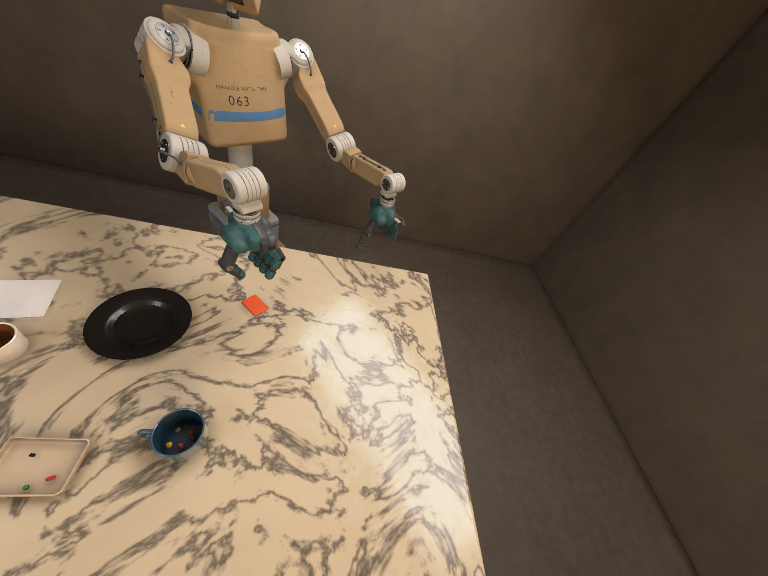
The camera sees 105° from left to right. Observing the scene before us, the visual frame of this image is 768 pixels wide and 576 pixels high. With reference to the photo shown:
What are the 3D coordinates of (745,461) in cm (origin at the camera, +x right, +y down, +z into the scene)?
(187.5, 90.0, 152.0)

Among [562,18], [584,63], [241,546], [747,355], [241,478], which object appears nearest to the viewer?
[241,546]

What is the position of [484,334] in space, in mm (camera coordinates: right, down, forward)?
(813, 376, 2371)

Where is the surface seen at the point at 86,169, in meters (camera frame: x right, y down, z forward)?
(-2.303, -0.917, 2.269)

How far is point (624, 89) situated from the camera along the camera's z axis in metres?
2.003

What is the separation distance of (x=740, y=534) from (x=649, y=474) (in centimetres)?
42.3

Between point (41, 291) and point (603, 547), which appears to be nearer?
point (41, 291)

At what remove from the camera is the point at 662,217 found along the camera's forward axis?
2.074 meters

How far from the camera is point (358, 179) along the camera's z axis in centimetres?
241.7

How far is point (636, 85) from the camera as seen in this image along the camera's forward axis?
1.988m

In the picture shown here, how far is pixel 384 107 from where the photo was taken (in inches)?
79.87

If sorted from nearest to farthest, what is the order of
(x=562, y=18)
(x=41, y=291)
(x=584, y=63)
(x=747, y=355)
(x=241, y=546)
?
(x=241, y=546) → (x=41, y=291) → (x=747, y=355) → (x=562, y=18) → (x=584, y=63)

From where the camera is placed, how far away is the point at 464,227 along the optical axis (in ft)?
9.272

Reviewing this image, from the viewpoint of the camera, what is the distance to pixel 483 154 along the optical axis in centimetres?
230.1

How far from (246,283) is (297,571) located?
0.788 meters

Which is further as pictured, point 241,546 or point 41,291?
point 41,291

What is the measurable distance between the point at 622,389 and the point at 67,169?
14.746 ft

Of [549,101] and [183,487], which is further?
[549,101]

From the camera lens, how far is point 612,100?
6.730ft

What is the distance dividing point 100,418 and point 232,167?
648 millimetres

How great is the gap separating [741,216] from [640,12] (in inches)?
51.98

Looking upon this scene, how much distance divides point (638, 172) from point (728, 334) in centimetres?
132.4

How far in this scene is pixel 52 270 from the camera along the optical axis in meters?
0.857
